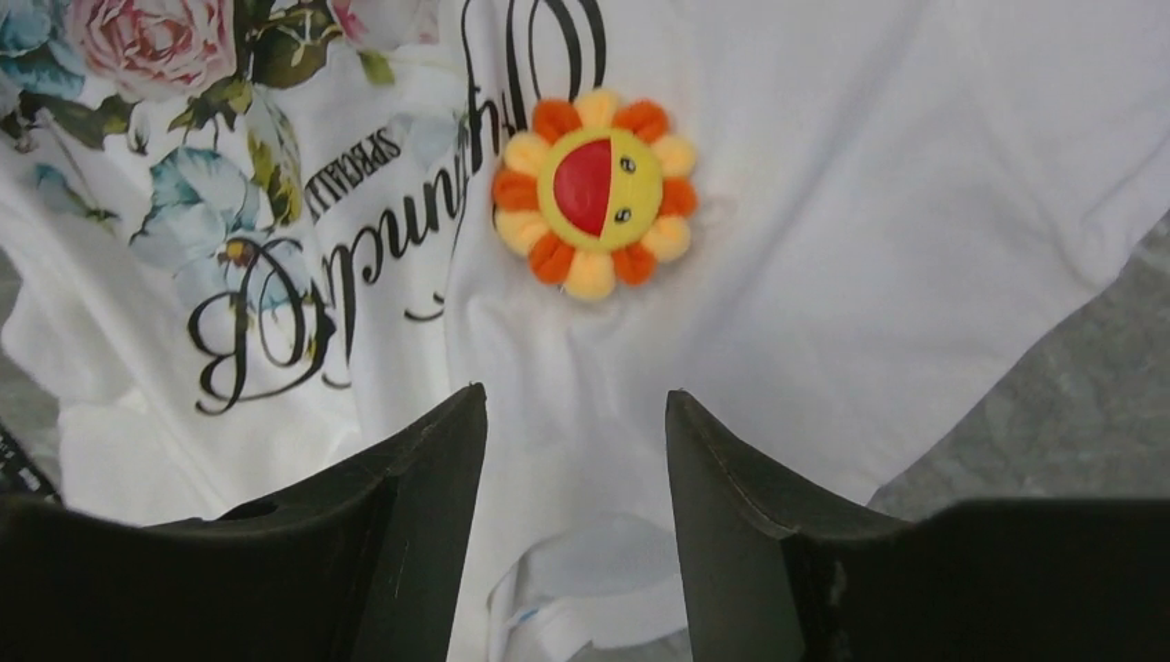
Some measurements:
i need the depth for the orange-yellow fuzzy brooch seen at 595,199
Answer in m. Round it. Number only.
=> 0.19
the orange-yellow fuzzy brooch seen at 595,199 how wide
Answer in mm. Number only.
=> 66
